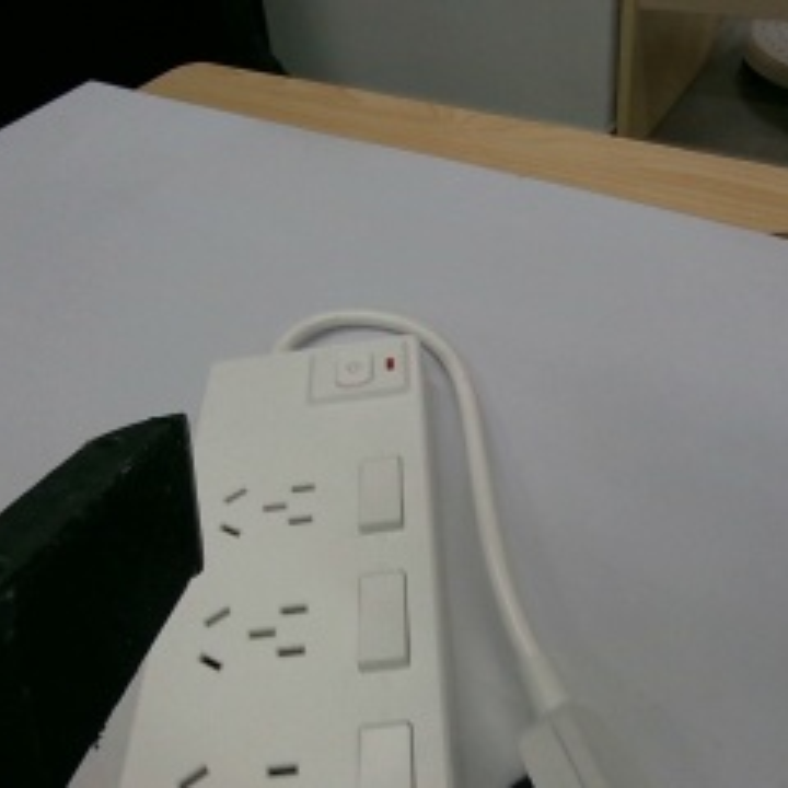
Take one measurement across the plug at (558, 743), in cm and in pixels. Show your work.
Physical span ≈ 2.3 cm
Endpoints: (520, 743), (618, 743)
Span in the image = 618 − 520 = 98 px
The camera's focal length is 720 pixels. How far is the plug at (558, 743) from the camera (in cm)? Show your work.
Depth = focal length × physical span ÷ span in the image = 720 × 2.3 ÷ 98 = 16.9 cm
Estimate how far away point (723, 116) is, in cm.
164.4
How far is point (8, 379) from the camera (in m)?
0.334
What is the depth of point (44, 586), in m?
0.064
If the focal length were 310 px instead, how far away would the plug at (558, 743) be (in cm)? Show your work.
Depth = focal length × physical span ÷ span in the image = 310 × 2.3 ÷ 98 = 7.3 cm
